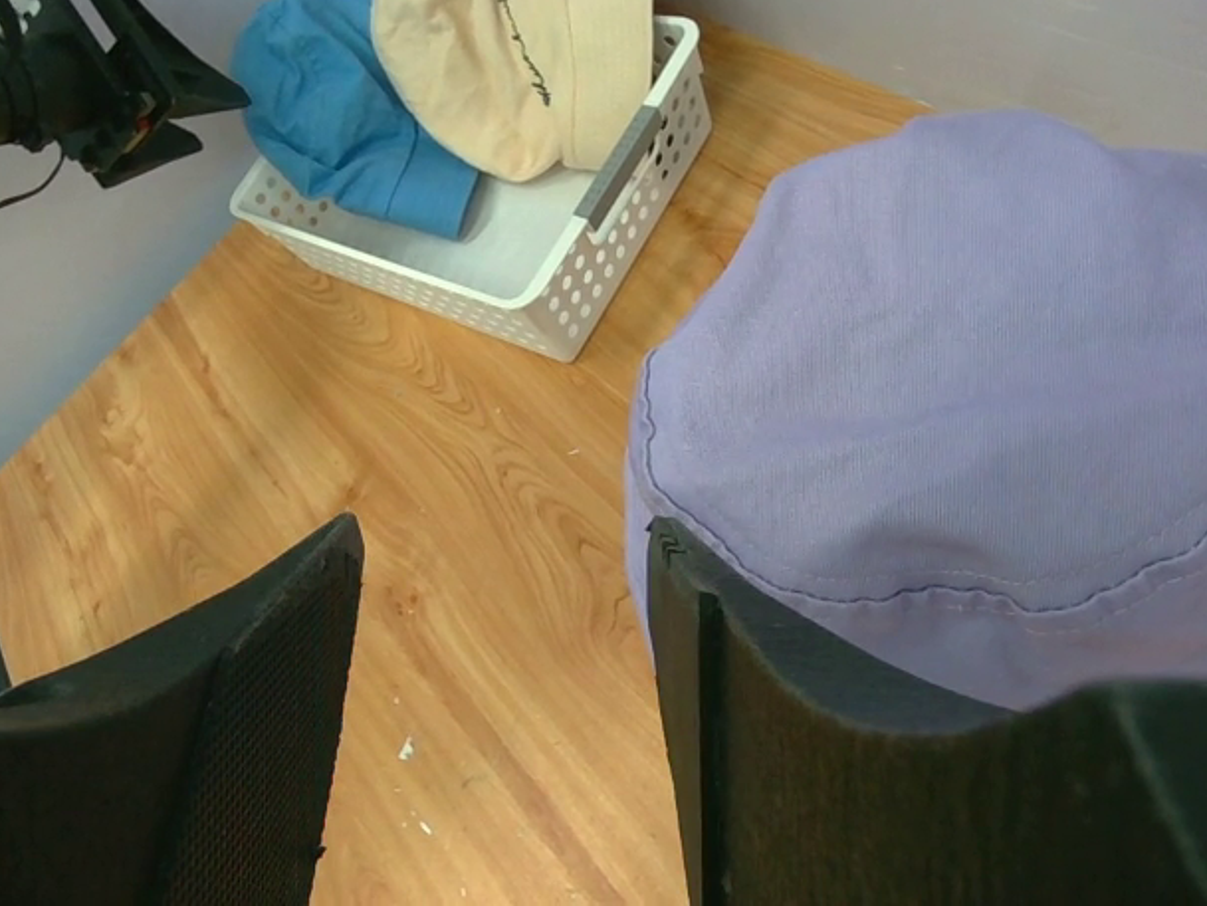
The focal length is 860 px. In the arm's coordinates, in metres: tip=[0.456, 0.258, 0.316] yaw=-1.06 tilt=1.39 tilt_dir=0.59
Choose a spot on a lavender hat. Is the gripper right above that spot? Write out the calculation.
Lavender hat: pixel (1013, 411)
Spot straight below the gripper: (779, 762)
Gap right in the image ≈ 0.090 m
Gap up in the image ≈ 0.030 m
Image right, in the arm's axes = (cos(yaw), sin(yaw)) = (cos(-1.06), sin(-1.06)) = (0.489, -0.872)
Image up, in the arm's axes = (-sin(yaw), cos(yaw)) = (0.872, 0.489)
Move = gap right × image right + gap up × image up = 0.090 × (0.489, -0.872) + 0.030 × (0.872, 0.489) = (0.070, -0.064) m
Goal = tip + move = (0.456, 0.258) + (0.070, -0.064) = (0.526, 0.194) m
Length of the move = √(0.070² + (-0.064)²) = 0.095 m
Lined up (within 0.02 m)? 0.095 ≥ 0.02, so no
